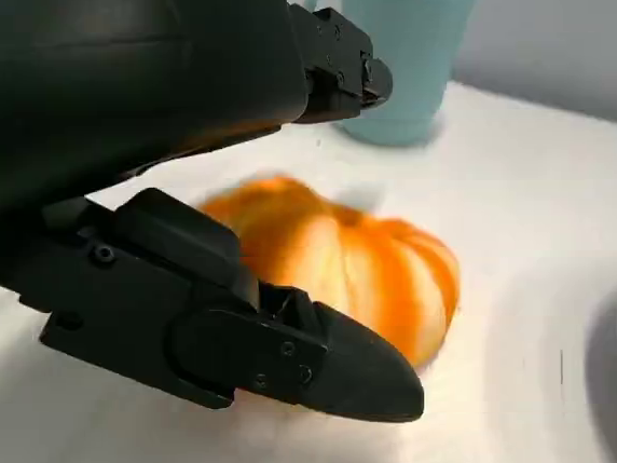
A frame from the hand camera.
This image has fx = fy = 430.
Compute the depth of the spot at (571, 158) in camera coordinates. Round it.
31 cm
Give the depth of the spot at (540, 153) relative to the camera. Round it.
31 cm
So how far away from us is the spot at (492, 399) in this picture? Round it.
15 cm
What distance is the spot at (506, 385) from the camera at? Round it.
16 cm
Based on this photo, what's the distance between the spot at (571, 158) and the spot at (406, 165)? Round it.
13 cm
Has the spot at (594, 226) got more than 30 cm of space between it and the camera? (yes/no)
No
